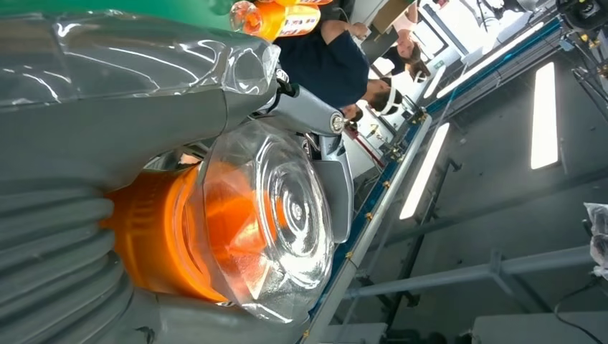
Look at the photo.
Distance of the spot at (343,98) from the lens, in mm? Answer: roughly 1668 mm
